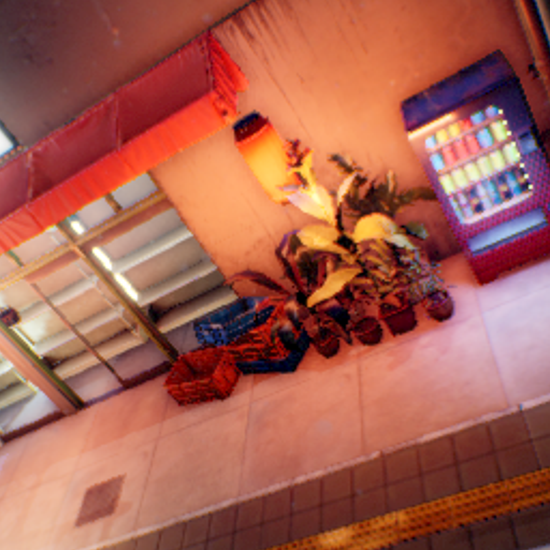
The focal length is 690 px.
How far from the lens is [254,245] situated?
8931mm

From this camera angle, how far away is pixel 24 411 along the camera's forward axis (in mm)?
12081

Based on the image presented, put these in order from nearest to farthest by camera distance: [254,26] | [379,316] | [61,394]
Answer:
1. [254,26]
2. [379,316]
3. [61,394]

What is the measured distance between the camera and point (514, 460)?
5909 millimetres

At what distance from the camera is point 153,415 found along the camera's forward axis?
9624mm

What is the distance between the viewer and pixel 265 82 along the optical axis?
7821 millimetres

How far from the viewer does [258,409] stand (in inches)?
332

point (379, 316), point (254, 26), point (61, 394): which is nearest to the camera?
point (254, 26)

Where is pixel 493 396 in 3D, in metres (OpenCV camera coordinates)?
(2.09, 1.20, 6.63)

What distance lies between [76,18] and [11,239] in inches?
100

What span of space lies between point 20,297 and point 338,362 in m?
6.39

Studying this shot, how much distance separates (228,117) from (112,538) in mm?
5033

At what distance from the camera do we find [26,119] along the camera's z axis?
8.49m

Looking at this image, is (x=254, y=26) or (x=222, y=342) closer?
(x=254, y=26)

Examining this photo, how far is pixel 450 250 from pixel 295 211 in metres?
2.01

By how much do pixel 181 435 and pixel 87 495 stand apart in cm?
156

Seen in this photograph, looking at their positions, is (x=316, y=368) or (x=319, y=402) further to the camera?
(x=316, y=368)

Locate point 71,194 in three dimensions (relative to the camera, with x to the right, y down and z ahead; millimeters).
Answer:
(-2244, -841, 7595)

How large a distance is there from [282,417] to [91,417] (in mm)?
3946

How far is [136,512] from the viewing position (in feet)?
26.5

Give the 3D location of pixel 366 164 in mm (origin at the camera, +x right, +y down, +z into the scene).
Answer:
(1044, -1235, 8264)

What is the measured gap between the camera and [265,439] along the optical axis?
7.90 m
